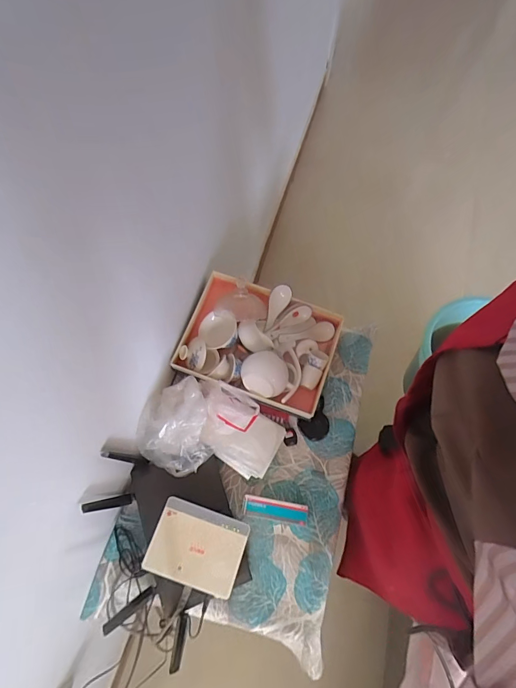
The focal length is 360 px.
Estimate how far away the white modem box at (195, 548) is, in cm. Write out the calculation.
Opposite edges: (153, 533), (240, 566)
Real span ≈ 14.4 cm
Span in the image = √((240 − 153)² + (566 − 533)²) = 93 px
Depth = focal length × real span / span in the image = 360 × 14.4 / 93 = 55.7 cm
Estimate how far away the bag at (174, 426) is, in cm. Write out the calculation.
Opposite edges: (185, 376), (185, 476)
Real span ≈ 16.9 cm
Span in the image = 476 − 376 = 100 px
Depth = focal length × real span / span in the image = 360 × 16.9 / 100 = 60.8 cm
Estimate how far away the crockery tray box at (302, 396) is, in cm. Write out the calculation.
Opposite edges: (190, 316), (329, 371)
Real span ≈ 28.3 cm
Span in the image = √((329 − 190)² + (371 − 316)²) = 149 px
Depth = focal length × real span / span in the image = 360 × 28.3 / 149 = 68.4 cm
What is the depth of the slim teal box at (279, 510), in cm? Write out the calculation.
Opposite edges: (243, 503), (308, 516)
Real span ≈ 11.4 cm
Span in the image = √((308 − 243)² + (516 − 503)²) = 66 px
Depth = focal length × real span / span in the image = 360 × 11.4 / 66 = 62.2 cm
